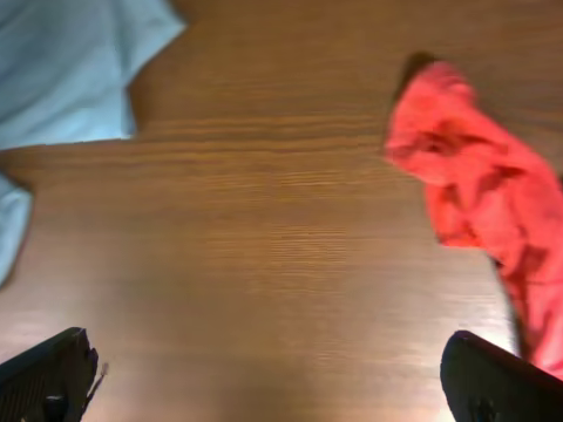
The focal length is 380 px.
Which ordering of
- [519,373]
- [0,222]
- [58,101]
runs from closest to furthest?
[519,373] → [58,101] → [0,222]

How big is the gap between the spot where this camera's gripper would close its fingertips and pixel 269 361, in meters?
0.27

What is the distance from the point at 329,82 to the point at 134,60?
6.41 inches

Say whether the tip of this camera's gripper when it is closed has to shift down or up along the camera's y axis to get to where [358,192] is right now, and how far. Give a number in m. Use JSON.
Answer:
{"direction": "up", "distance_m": 0.049}

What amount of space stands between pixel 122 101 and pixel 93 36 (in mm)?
60

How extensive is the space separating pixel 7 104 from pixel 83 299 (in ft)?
0.63

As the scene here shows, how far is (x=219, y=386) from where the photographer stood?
352 mm

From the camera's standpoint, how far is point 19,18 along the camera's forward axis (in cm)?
32.3

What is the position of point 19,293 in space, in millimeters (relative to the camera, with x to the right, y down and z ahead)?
(-266, 84, 373)

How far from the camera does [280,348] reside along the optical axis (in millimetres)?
337

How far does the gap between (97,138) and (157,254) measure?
0.376 feet

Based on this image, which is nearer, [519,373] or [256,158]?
[519,373]

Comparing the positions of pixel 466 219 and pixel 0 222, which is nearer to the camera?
pixel 466 219

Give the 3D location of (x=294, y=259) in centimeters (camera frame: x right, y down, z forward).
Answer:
(1.1, 4.1, 32.4)

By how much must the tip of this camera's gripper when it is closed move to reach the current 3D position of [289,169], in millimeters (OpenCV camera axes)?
(10, -69, 220)

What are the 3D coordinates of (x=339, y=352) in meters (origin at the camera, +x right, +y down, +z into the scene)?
(0.050, 0.122, 0.329)

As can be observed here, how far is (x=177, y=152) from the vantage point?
1.076ft

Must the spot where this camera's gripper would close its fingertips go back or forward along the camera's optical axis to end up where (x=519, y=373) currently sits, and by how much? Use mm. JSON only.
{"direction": "back", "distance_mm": 24}

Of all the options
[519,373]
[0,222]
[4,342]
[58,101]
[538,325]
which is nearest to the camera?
[519,373]

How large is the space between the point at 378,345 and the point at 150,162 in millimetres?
252

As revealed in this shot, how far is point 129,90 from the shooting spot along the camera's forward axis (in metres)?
0.33

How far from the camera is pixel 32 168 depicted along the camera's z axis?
1.156ft

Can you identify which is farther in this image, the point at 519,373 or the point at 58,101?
the point at 58,101

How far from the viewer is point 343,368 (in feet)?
1.08

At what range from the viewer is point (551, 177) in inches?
10.02

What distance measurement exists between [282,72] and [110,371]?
1.064 feet

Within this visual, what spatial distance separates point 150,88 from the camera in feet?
1.06
